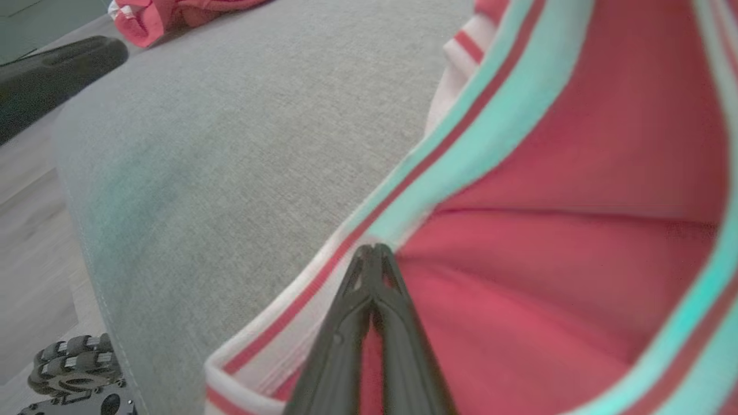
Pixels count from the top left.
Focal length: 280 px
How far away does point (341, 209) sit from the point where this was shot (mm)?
That's 126 mm.
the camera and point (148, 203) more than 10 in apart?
no
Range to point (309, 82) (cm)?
Approximately 18.5 cm.
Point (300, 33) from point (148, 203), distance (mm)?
About 176 mm, straight-line.
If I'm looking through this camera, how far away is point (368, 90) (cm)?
I'd estimate 16.5 cm.
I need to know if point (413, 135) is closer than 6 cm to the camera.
no
